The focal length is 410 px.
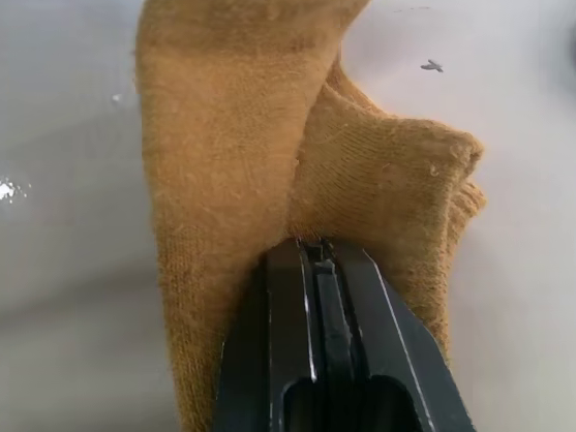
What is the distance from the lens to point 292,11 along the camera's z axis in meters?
0.084

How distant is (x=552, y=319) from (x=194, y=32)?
0.110 meters

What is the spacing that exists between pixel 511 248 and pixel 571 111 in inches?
2.98

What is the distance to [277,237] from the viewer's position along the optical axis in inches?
3.62

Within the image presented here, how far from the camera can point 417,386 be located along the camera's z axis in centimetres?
5.7

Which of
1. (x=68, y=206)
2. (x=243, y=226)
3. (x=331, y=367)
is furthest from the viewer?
(x=68, y=206)

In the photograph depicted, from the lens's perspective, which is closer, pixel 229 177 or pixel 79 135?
pixel 229 177

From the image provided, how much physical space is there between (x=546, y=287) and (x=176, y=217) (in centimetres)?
9.8

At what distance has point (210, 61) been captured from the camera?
0.277 ft

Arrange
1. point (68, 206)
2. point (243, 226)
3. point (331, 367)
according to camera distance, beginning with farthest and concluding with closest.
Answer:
point (68, 206) > point (243, 226) > point (331, 367)

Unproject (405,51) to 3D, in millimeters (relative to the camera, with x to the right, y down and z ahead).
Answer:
(45, -63, 156)

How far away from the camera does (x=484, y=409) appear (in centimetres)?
9.1

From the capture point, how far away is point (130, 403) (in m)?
0.081

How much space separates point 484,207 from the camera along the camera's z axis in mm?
120

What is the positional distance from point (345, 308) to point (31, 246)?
0.079 m

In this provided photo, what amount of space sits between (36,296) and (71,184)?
0.032 meters

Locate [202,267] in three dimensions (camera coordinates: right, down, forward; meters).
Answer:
(-0.016, 0.010, 0.076)

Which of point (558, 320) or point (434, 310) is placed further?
point (558, 320)

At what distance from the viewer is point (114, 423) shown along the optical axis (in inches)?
3.13

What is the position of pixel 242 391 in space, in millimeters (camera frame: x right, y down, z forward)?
(-6, 24, 57)

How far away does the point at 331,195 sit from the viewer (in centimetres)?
10.0

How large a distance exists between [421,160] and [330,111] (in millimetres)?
28
